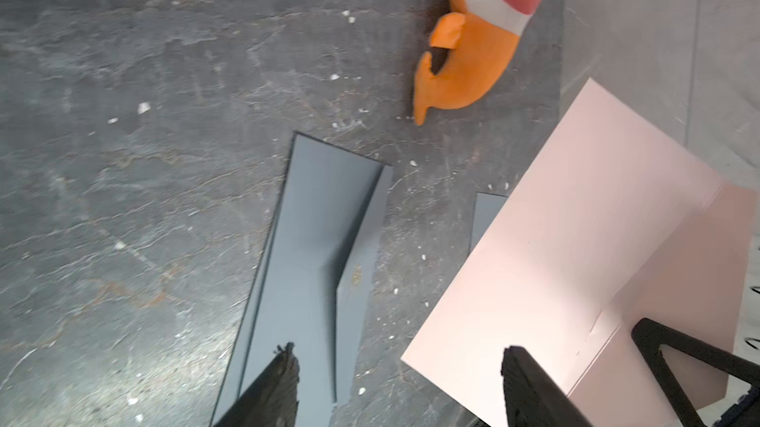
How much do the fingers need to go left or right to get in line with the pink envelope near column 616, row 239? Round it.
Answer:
14 cm right.
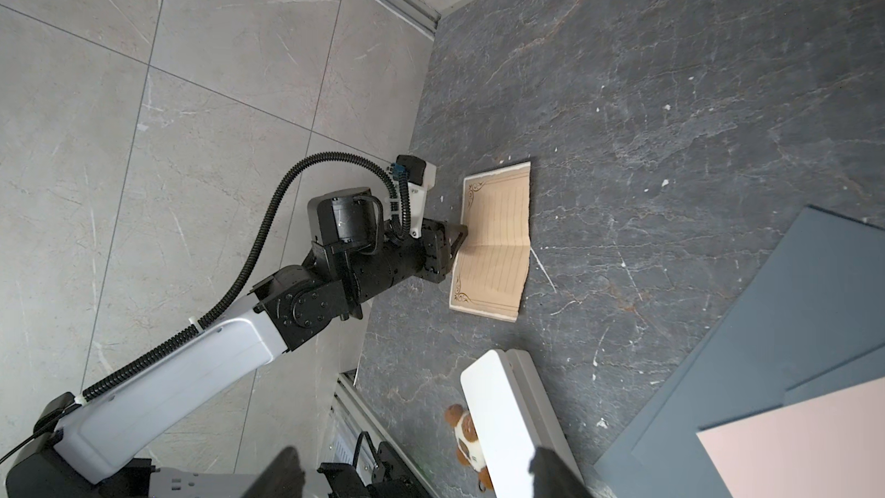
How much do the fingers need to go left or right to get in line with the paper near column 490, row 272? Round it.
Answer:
9 cm right.
